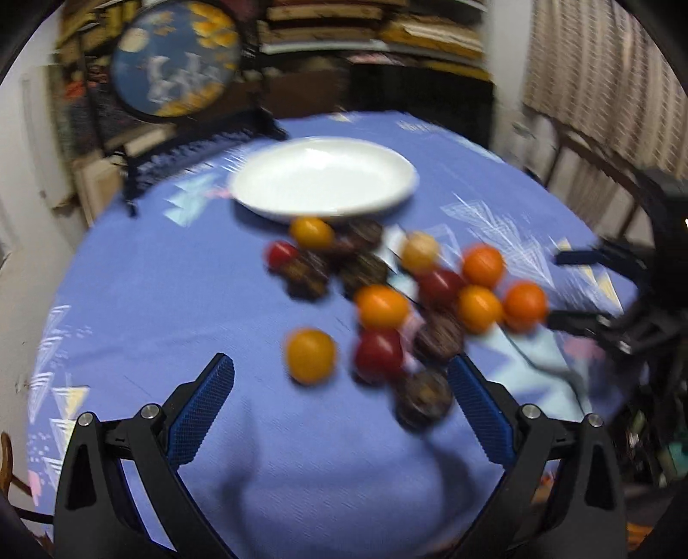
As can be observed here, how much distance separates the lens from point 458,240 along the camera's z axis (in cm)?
27.9

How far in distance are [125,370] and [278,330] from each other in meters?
0.15

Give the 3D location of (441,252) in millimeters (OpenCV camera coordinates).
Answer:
(107, -32, 266)

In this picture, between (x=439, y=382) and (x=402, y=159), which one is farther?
(x=402, y=159)

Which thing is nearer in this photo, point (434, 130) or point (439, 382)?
point (439, 382)

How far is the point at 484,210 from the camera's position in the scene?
32.6 centimetres

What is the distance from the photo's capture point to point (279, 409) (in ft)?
0.53

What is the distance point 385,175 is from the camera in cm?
36.9

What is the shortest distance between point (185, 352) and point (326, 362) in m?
0.12

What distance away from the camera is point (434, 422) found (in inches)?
5.50

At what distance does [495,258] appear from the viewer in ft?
0.68

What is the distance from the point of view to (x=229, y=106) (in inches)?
38.51

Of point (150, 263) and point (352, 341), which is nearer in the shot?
point (352, 341)

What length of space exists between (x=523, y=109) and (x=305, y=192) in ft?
5.19

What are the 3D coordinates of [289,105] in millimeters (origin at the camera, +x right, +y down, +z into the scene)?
(-247, -861, 1064)

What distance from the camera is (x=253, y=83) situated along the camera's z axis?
93.6cm

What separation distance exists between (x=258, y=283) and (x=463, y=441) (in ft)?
0.70
